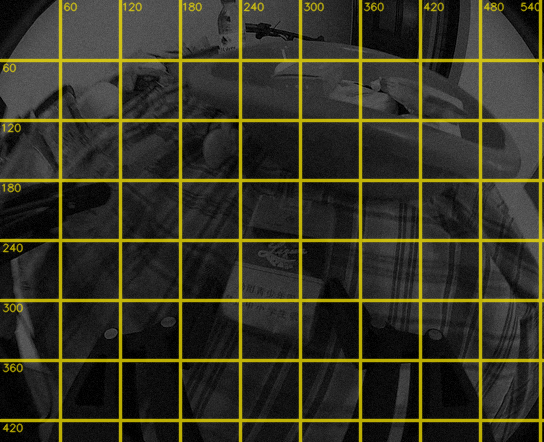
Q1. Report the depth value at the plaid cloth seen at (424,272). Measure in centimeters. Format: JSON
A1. {"value_cm": 11.1}

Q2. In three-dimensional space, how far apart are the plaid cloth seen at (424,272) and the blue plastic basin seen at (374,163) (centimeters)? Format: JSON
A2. {"value_cm": 8.3}

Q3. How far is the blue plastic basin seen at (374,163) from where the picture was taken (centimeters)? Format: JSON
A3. {"value_cm": 9.7}

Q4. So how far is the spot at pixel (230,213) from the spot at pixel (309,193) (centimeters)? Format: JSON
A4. {"value_cm": 6.1}

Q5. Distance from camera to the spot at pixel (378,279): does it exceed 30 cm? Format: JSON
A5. {"value": false}

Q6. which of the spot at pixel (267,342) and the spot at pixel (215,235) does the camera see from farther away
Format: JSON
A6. {"value": "spot at pixel (215,235)"}

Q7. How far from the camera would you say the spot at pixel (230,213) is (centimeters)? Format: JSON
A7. {"value_cm": 15.0}

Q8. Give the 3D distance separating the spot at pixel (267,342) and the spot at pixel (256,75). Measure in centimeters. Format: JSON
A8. {"value_cm": 27.6}

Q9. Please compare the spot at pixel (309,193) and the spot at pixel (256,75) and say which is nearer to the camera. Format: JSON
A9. {"value": "spot at pixel (309,193)"}

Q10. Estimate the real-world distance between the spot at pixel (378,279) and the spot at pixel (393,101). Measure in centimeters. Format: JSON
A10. {"value_cm": 14.0}

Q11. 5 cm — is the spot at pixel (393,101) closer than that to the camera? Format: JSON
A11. {"value": false}

